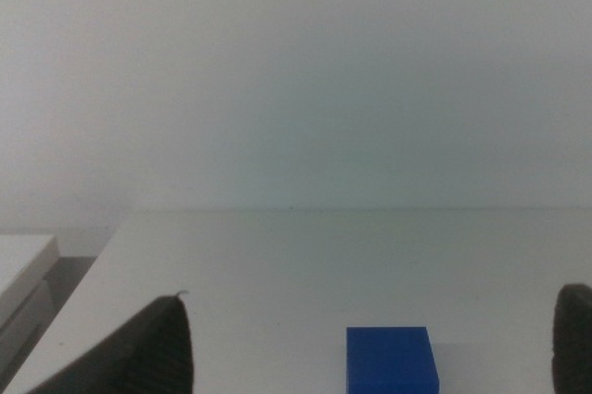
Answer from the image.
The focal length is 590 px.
Operator: What horizontal-and-vertical displacement aligns the gripper with the blue cube located at (392, 372)? Roughly is fine. Reply in plain English.
Robot: The move is 2 centimetres to the right and 15 centimetres down.
Operator: Determine the axial distance between the fingertips and the blue cube located at (392, 372). Roughly is fine. Reply in plain English.
Robot: It's 17 centimetres.
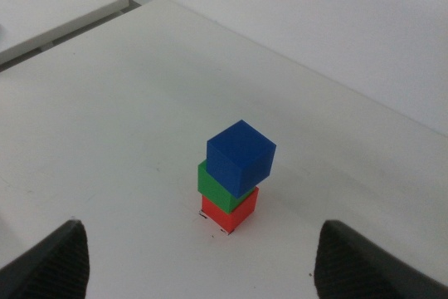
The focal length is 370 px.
Operator: Determine the axial distance between the fingertips and the blue cube located at (241, 149). Roughly is fine. Reply in plain English.
Robot: It's 26 centimetres.
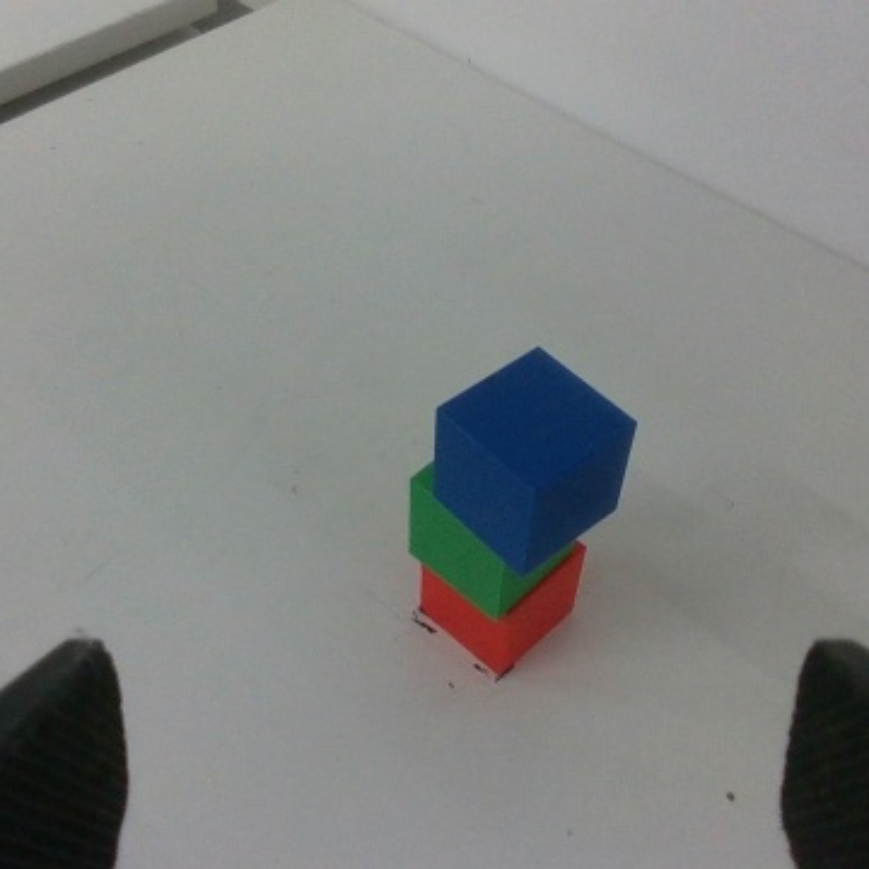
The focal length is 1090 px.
Operator: Determine the axial distance between the fingertips and the green cube located at (450, 546). Roughly is fine. Reply in plain English.
Robot: It's 29 centimetres.
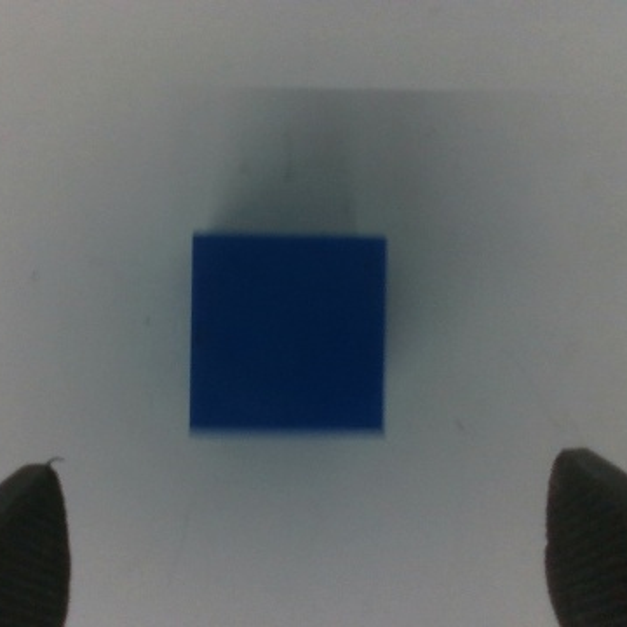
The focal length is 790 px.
Operator: Determine the axial distance between the fingertips and the blue cube located at (286, 288). Roughly is fine. Reply in plain English.
Robot: It's 9 centimetres.
